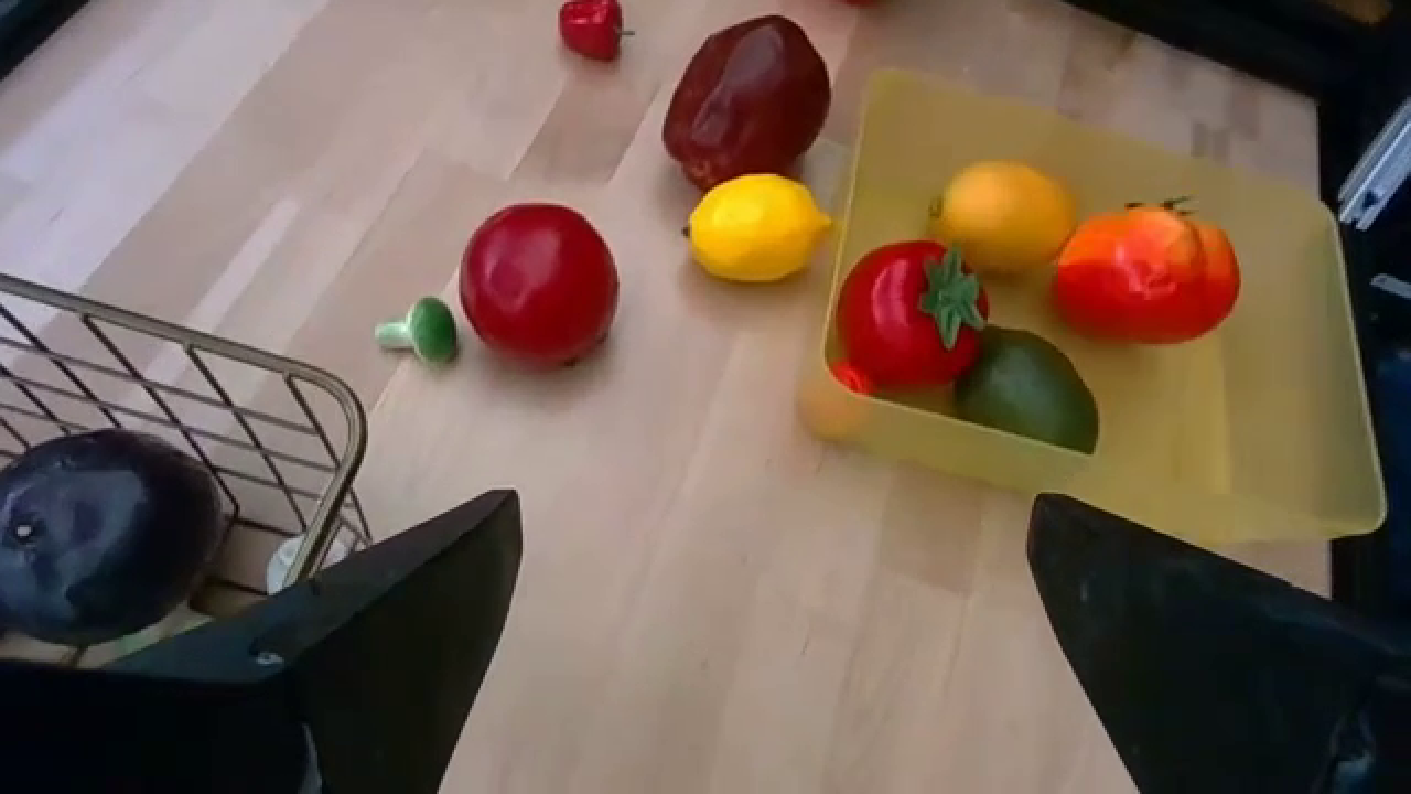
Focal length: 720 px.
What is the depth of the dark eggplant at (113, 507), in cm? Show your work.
True size ≈ 6.8 cm
Opposite edges: (113, 428), (113, 638)
Size in pixels = 638 − 428 = 210 px
Distance from the camera = focal length × true size / size in pixels = 720 × 6.8 / 210 = 23.3 cm
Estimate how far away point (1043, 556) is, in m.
0.103
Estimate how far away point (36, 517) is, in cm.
21.5
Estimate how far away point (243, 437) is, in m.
0.306
